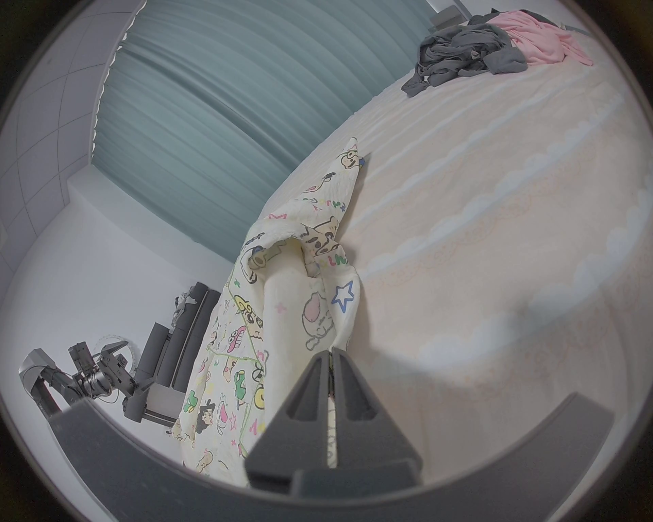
From where this photo was taken, how far away is the spot at pixel (467, 288)?
(1) 13.8cm
(2) 2.3cm
(3) 4.2cm
(4) 7.6cm
Answer: 4
What is the distance between the camera and the spot at pixel (364, 216)?
(1) 18.3cm
(2) 3.9cm
(3) 8.5cm
(4) 39.6cm
Answer: 1
Tell me whether the spot at pixel (352, 105) is closer to the camera than the spot at pixel (197, 221).
(1) Yes
(2) No
Answer: 1
Please tell me the depth of the spot at pixel (257, 294) as seen from the camera.
(1) 21.6cm
(2) 39.6cm
(3) 11.8cm
Answer: 3
Which of these two is further from the camera: the spot at pixel (327, 165), the spot at pixel (178, 184)?
(1) the spot at pixel (327, 165)
(2) the spot at pixel (178, 184)
Answer: 2
The spot at pixel (364, 216) from the spot at pixel (178, 184), distance?
(1) 214.8cm
(2) 444.7cm
Answer: 1
Tell me how far it is between the spot at pixel (197, 221) and the spot at pixel (467, 288).
(1) 432.0cm
(2) 790.2cm
(3) 236.2cm
(4) 1445.3cm
Answer: 3
